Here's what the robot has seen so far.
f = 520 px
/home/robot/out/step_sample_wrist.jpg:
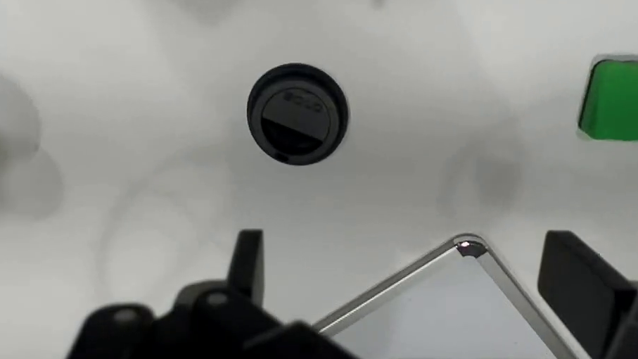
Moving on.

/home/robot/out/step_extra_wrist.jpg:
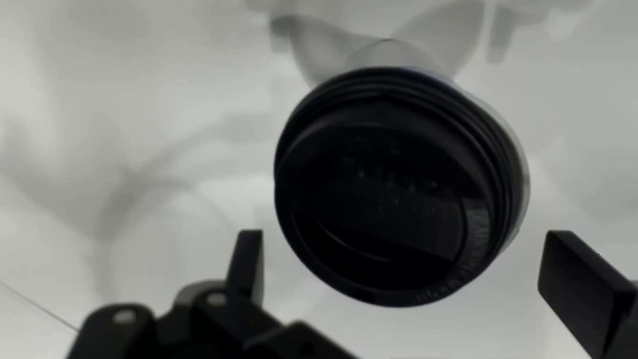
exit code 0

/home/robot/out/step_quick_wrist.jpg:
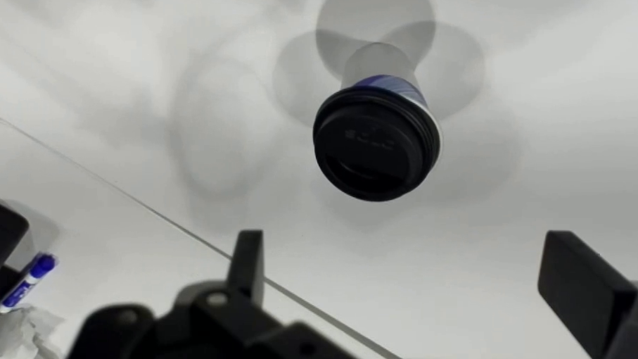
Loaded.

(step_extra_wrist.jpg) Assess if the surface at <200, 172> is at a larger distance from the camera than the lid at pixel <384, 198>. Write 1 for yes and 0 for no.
1
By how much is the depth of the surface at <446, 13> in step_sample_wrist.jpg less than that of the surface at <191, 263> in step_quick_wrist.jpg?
0.167 m
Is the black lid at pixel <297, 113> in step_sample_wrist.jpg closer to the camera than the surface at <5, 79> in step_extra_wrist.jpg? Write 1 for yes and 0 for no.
0
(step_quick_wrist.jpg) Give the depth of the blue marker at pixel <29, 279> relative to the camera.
about 0.541 m
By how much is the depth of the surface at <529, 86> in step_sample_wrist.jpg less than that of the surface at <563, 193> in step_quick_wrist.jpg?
0.071 m
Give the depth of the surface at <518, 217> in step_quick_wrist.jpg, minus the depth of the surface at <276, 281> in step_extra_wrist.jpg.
0.185 m
